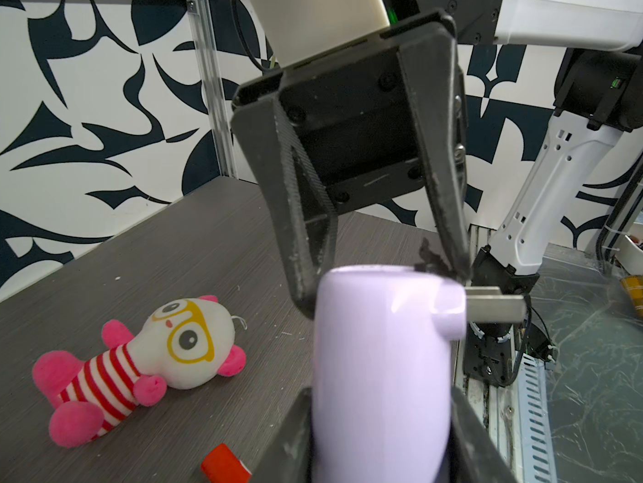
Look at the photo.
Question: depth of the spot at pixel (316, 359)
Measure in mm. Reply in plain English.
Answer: The distance from the camera to the spot at pixel (316, 359) is 80 mm.

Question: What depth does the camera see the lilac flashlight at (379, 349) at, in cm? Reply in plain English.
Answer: The lilac flashlight at (379, 349) has a depth from the camera of 6.9 cm.

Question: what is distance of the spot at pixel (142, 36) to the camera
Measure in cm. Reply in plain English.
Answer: The distance from the camera to the spot at pixel (142, 36) is 70.2 cm.

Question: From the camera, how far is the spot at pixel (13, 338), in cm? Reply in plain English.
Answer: The estimated depth of the spot at pixel (13, 338) from the camera is 53.0 cm.

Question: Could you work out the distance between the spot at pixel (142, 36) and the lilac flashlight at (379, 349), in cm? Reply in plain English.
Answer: As the crow flies, the spot at pixel (142, 36) to the lilac flashlight at (379, 349) is 84.8 cm.

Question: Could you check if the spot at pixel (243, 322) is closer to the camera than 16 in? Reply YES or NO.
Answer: NO

